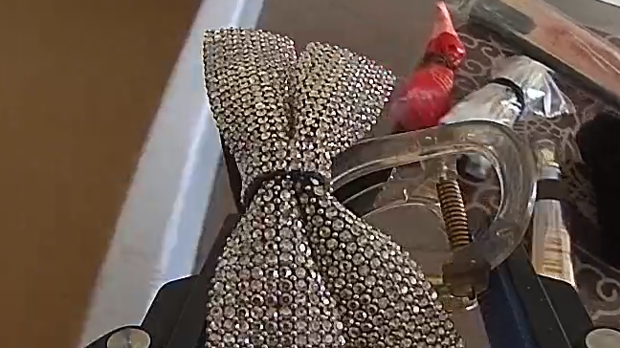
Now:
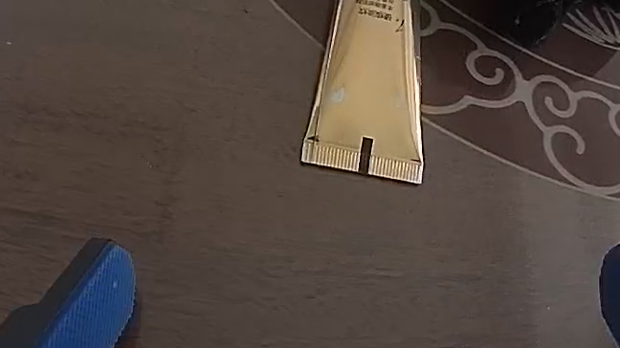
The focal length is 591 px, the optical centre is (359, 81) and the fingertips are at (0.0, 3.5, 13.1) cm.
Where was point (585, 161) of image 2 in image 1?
out of view
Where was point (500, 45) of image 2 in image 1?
[614, 274]
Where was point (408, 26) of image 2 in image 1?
[570, 276]
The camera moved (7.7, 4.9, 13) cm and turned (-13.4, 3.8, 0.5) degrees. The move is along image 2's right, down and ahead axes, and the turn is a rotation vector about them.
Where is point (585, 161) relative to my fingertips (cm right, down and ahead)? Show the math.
Same point in image 1: out of view, so can't triangulate
Depth: about 18.5 cm
Right of the camera: about 7.5 cm
Down from the camera: about 2.6 cm
From the fingertips = (right, down, depth) - fingertips = (7.5, 2.6, 18.5) - (0.0, 3.5, 13.1) = (7.5, -0.9, 5.4) cm
Between the fingers? no
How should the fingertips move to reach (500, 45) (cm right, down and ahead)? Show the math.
Same point in image 1: (614, 274)
Lens distortion: too large to triangulate
Depth: about 20.7 cm
Right of the camera = (x - centre x) * depth / focal length = (500 - 359) * 20.7 / 591 = 4.9 cm
Down from the camera = (y - centre y) * depth / focal length = (45 - 81) * 20.7 / 591 = -1.3 cm
From the fingertips = (right, down, depth) - fingertips = (4.9, -1.3, 20.7) - (0.0, 3.5, 13.1) = (4.9, -4.8, 7.6) cm
Between the fingers? no
